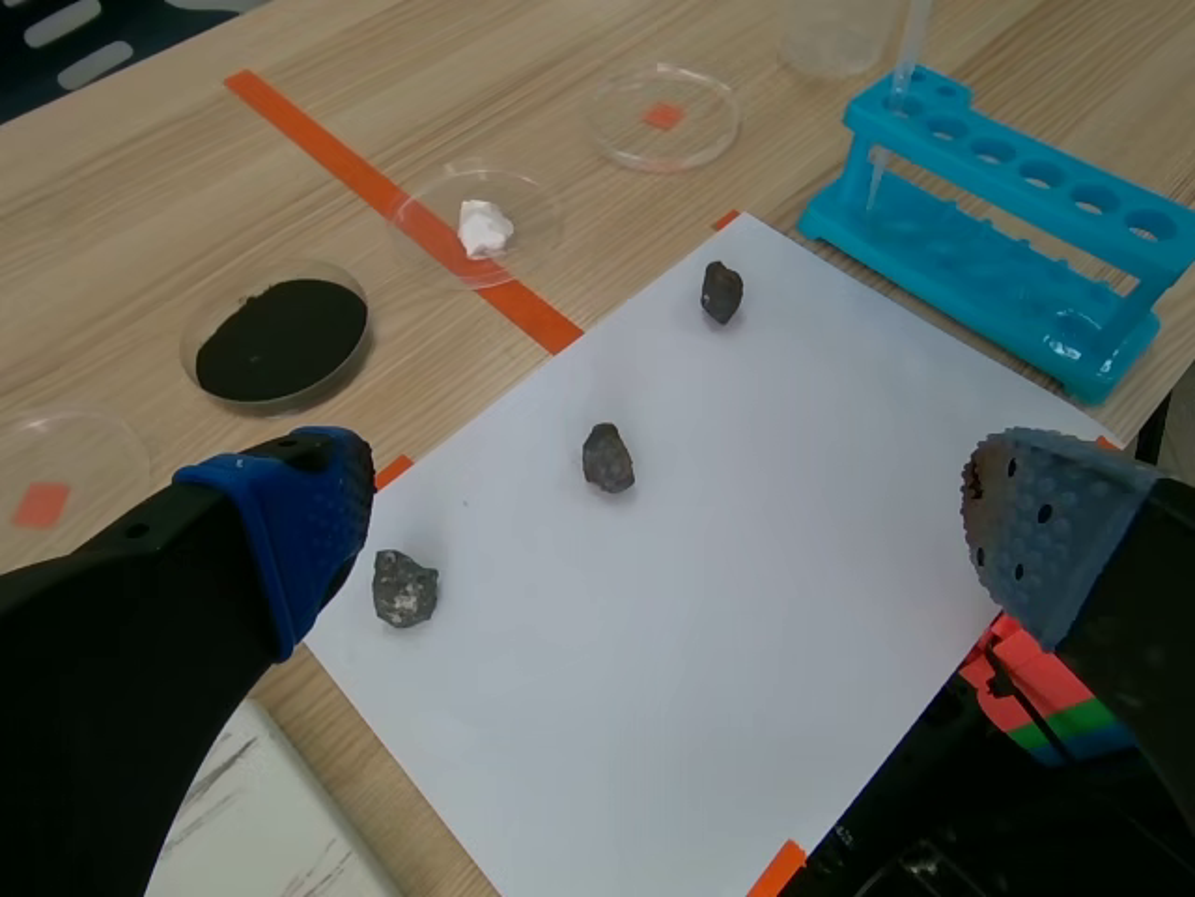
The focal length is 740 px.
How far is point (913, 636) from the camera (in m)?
0.271
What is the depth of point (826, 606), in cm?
27.8
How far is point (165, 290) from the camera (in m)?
0.378
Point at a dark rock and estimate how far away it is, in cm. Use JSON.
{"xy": [404, 587], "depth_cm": 26.9}
